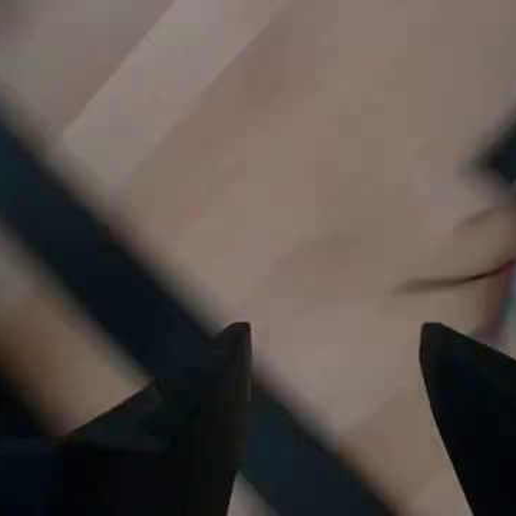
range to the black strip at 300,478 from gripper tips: 15 cm
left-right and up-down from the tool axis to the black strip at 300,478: left: 1 cm / down: 13 cm
